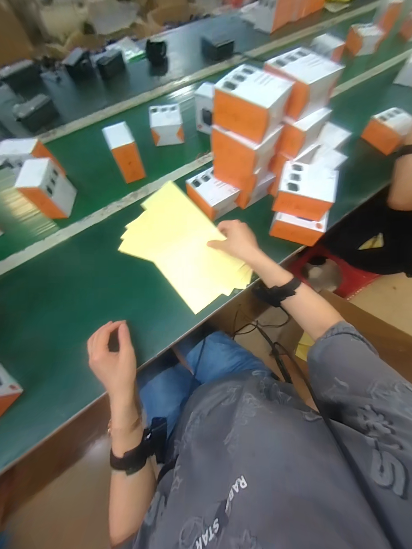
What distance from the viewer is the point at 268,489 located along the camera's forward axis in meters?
0.199

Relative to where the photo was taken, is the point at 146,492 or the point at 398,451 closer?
the point at 398,451

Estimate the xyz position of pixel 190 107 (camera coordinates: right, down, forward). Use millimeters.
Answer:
(-50, -549, 660)

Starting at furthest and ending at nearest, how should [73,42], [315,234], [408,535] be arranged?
[73,42], [315,234], [408,535]

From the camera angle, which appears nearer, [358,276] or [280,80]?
[280,80]

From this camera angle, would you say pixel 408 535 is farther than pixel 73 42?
No

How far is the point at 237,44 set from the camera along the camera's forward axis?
95.4 cm

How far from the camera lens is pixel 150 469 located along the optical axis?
0.375 metres

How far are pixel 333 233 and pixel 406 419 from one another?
805mm

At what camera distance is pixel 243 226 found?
0.450 metres

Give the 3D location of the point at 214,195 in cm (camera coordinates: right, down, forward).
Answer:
(2.1, -20.1, 50.7)

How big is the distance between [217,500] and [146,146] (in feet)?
2.773

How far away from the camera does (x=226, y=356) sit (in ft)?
1.960

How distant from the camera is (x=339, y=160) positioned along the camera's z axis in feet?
1.836

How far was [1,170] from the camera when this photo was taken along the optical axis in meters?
0.748

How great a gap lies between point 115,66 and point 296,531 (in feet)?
4.586

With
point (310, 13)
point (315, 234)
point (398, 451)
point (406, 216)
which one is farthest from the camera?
point (310, 13)

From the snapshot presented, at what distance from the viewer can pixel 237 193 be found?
527 millimetres

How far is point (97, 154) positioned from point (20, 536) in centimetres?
158.5

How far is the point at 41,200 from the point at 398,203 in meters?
0.884

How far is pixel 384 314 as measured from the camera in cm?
125.1

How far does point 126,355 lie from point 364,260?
920 millimetres

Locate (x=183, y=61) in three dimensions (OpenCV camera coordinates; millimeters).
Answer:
(-113, -1049, 989)
